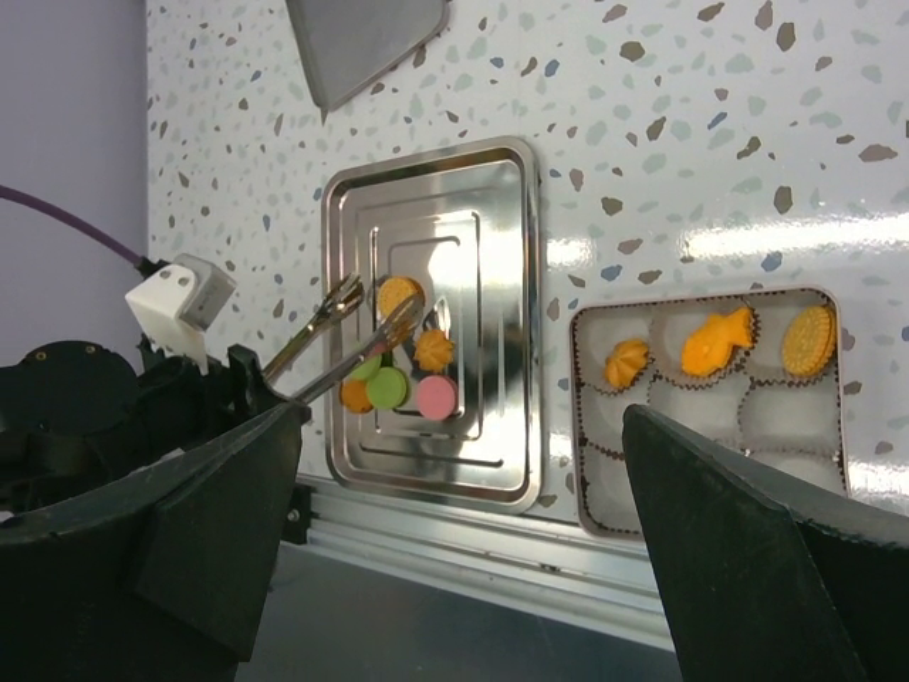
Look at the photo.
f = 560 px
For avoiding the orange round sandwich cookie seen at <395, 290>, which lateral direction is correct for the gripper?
right
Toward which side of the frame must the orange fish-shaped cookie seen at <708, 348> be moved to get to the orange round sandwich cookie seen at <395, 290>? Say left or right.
left
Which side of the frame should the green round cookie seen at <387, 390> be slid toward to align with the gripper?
right
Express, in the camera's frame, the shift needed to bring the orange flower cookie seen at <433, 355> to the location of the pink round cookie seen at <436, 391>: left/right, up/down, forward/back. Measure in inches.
right 0.1, down 1.4 and forward 0.2
